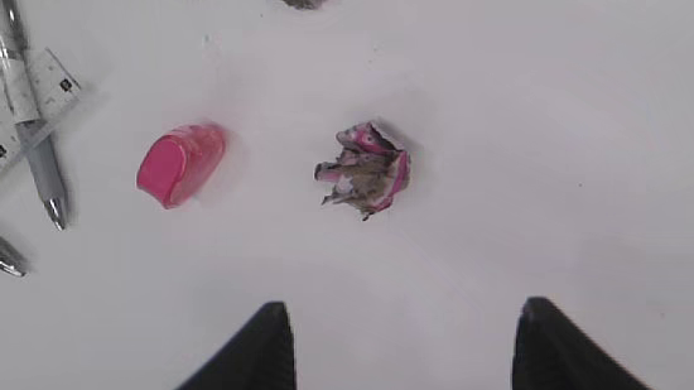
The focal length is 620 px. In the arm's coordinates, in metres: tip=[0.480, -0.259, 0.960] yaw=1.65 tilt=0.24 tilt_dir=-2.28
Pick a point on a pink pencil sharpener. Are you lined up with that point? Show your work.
Pink pencil sharpener: at (181, 162)
Spot straight below the gripper: (456, 149)
Gap right in the image ≈ -0.117 m
Gap up in the image ≈ -0.003 m
Image right, in the arm's axes = (cos(yaw), sin(yaw)) = (cos(1.65), sin(1.65)) = (-0.079, 0.997)
Image up, in the arm's axes = (-sin(yaw), cos(yaw)) = (-0.997, -0.079)
Move = gap right × image right + gap up × image up = -0.117 × (-0.079, 0.997) + (-0.003) × (-0.997, -0.079) = (0.012, -0.116) m
Goal = tip + move = (0.480, -0.259) + (0.012, -0.116) = (0.492, -0.375) m
Length of the move = √(0.012² + (-0.116)²) = 0.117 m
Lined up (within 0.02 m)? 0.117 ≥ 0.02, so no
